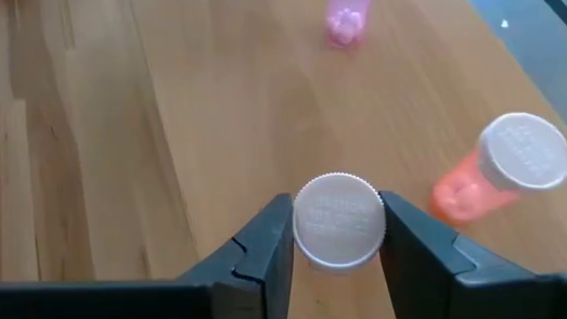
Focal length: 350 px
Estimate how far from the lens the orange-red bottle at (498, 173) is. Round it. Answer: Around 10 cm
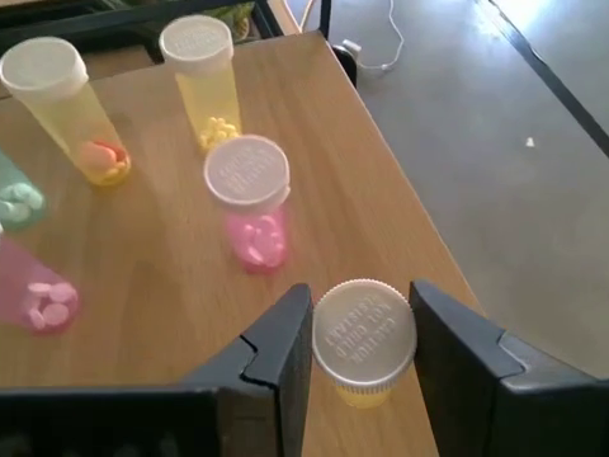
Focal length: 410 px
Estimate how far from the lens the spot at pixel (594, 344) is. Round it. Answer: Around 114 cm
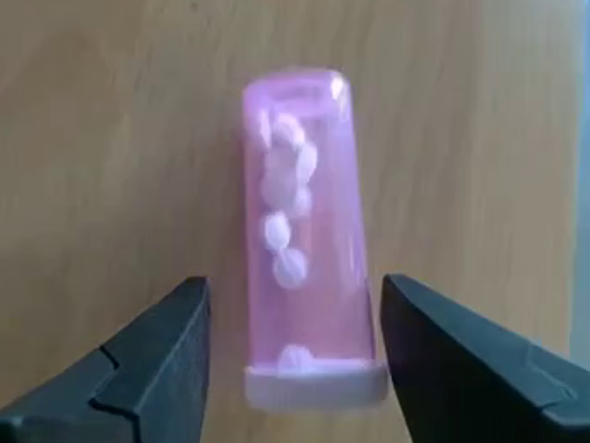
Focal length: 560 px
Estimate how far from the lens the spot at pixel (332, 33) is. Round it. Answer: Around 13 cm
